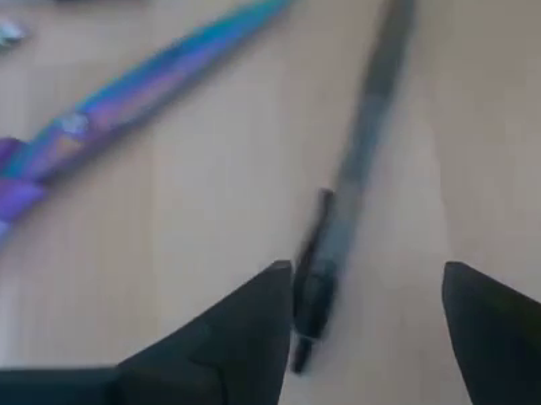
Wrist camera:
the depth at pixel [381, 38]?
It's 14.6cm away.

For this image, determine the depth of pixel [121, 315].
The depth is 14.0cm.

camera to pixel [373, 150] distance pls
I'd estimate 13.6cm.

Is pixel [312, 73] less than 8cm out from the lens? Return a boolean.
False

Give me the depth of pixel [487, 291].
Depth: 7.9cm.

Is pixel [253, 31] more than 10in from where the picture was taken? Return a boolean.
False

